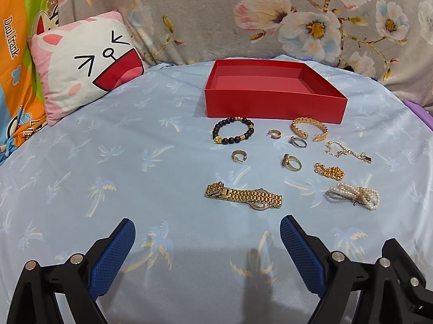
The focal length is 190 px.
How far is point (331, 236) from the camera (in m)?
0.131
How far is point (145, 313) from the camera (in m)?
0.100
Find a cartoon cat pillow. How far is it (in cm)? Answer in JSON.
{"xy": [83, 66], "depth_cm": 39.1}
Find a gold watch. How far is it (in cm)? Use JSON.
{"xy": [244, 195], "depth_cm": 17.4}
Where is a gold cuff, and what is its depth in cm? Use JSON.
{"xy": [309, 128], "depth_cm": 26.2}
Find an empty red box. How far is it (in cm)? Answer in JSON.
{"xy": [273, 100], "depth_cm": 26.4}
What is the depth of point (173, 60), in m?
0.601
